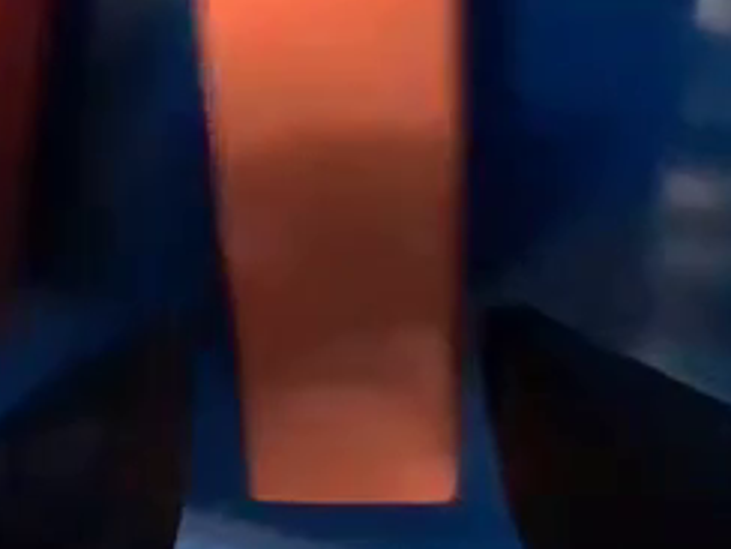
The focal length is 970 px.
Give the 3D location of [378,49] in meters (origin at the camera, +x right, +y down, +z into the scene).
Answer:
(0.001, -0.022, 0.095)

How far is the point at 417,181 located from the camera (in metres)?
0.10

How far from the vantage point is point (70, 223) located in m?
0.12

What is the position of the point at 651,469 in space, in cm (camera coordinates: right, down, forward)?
(2.0, 1.4, 7.3)

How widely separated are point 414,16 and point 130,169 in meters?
0.04

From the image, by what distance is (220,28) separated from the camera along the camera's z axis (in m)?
0.09

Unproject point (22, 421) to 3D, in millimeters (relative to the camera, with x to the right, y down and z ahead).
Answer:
(-27, 11, 74)

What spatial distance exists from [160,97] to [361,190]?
1.18 inches

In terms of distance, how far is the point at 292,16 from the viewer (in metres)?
0.09

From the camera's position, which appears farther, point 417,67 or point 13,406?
point 13,406

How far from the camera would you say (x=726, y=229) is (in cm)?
12.3

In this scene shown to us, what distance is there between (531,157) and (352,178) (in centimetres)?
2.8

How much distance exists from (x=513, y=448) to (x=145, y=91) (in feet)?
0.19

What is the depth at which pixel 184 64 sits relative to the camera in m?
0.11

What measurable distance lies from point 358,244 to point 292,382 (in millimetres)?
18

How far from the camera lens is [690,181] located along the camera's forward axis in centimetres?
12.0

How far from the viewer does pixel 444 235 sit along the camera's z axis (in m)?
0.10

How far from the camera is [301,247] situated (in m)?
0.10
